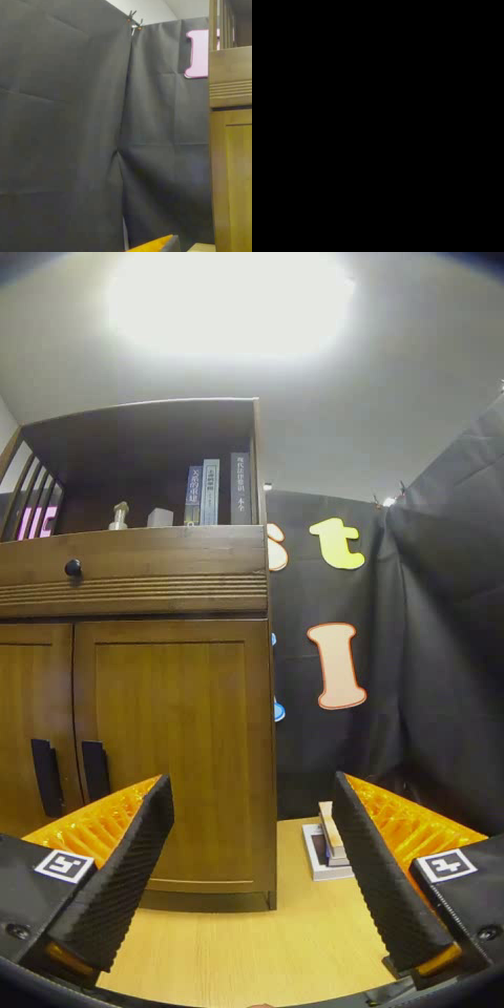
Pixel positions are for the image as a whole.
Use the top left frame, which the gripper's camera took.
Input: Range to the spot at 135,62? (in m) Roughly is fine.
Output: Around 1.14 m.
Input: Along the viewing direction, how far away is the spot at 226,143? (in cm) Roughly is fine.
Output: Roughly 37 cm from the viewpoint.
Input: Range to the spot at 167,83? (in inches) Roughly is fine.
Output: Maybe 41 in.
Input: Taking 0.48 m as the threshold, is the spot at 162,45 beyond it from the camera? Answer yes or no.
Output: Yes
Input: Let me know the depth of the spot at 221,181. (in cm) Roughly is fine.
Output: I'd say 38 cm.
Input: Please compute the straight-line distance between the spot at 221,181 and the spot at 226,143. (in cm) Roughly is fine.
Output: My estimate is 8 cm.
